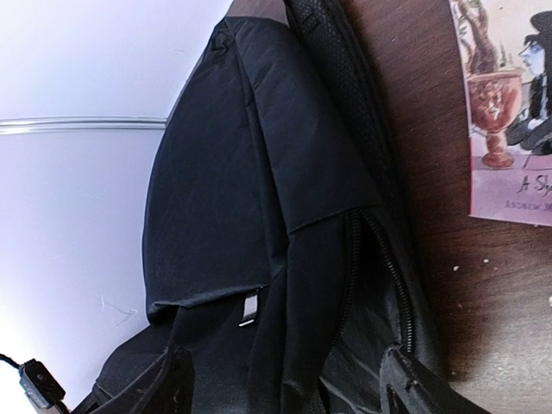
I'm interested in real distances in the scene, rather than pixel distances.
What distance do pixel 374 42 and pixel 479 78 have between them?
93 millimetres

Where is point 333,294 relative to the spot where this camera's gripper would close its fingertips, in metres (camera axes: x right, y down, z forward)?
(0.023, -0.013, 0.037)

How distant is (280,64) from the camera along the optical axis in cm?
20.4

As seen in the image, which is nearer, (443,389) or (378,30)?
(443,389)

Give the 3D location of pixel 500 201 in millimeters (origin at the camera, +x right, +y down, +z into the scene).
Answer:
(121, -2, 130)

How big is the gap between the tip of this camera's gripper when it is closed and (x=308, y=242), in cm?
6.1

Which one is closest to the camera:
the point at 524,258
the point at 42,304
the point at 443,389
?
the point at 443,389

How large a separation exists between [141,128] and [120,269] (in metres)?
0.398

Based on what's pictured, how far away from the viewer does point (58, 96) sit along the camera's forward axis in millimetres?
529

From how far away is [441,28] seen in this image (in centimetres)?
14.8

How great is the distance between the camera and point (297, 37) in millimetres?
241

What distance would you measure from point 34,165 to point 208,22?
57.0 cm

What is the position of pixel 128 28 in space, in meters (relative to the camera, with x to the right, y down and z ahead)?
(-0.275, -0.319, 0.414)

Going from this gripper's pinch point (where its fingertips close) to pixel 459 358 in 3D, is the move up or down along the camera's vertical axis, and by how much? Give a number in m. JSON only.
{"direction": "down", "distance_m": 0.047}

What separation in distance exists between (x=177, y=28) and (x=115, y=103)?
0.986 ft

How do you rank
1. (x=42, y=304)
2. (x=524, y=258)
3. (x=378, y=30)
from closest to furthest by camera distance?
(x=524, y=258) < (x=378, y=30) < (x=42, y=304)

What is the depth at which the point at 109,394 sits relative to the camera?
0.629 ft

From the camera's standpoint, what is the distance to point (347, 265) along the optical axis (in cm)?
13.3

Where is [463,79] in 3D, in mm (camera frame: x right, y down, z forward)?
(112, -76, 143)

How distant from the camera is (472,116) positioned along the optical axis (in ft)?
0.458

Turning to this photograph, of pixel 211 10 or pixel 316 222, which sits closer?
pixel 316 222

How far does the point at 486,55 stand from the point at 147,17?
0.510 meters

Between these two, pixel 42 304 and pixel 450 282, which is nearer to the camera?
pixel 450 282

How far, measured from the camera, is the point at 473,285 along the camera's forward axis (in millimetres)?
147

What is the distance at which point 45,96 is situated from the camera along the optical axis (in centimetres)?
51.0

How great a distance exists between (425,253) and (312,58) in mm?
179

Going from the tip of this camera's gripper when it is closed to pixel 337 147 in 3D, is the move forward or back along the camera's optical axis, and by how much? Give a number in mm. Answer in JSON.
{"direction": "forward", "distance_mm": 65}
